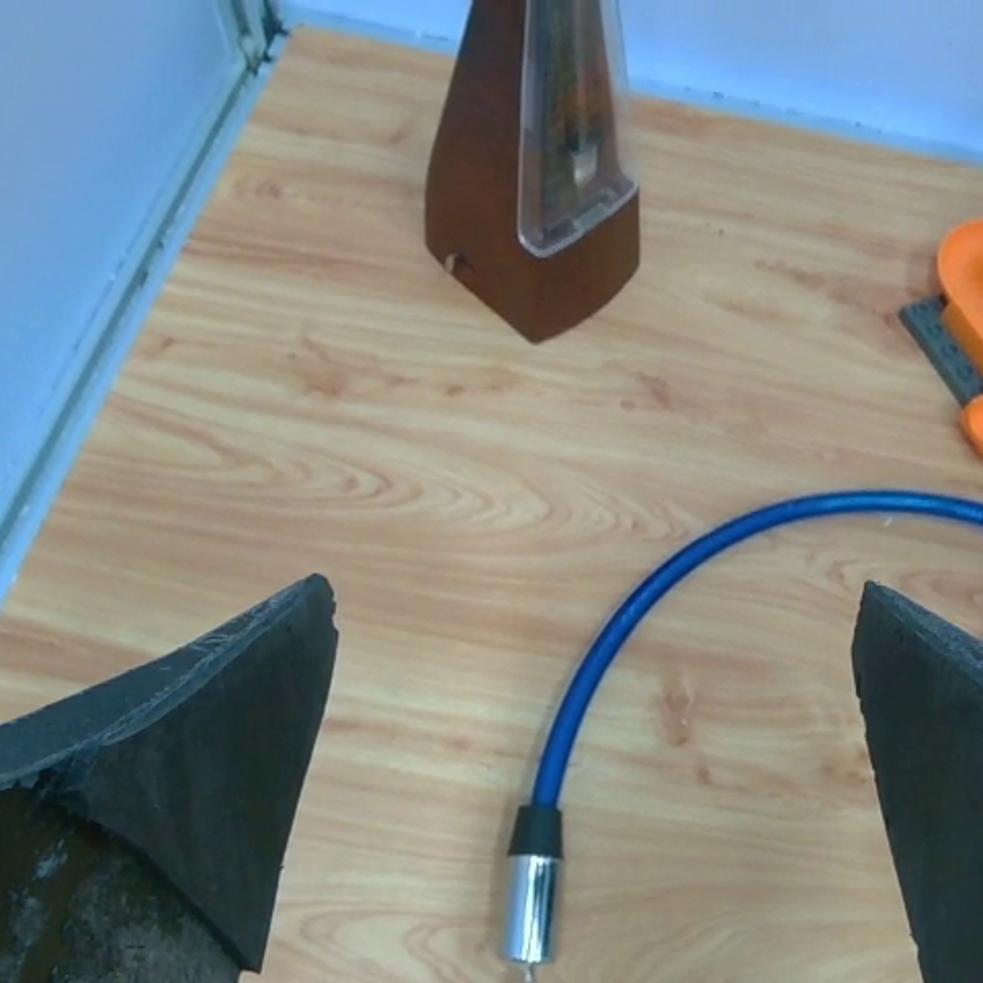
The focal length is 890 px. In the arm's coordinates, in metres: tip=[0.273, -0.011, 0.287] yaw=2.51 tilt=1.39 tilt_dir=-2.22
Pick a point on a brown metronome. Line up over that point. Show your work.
Brown metronome: at (531, 183)
Spot straight below the gripper: (542, 830)
Error right in the image ≈ -0.019 m
Error up in the image ≈ 0.287 m
Image right, in the arm's axes = (cos(yaw), sin(yaw)) = (cos(2.51), sin(2.51)) = (-0.807, 0.590)
Image up, in the arm's axes = (-sin(yaw), cos(yaw)) = (-0.590, -0.807)
Move = error right × image right + error up × image up = -0.019 × (-0.807, 0.590) + 0.287 × (-0.590, -0.807) = (-0.154, -0.243) m
Target = tip + move = (0.273, -0.011) + (-0.154, -0.243) = (0.119, -0.254) m
Length of the move = √((-0.154)² + (-0.243)²) = 0.288 m
Lined up already (within 0.02 m)? 0.288 ≥ 0.02, so no
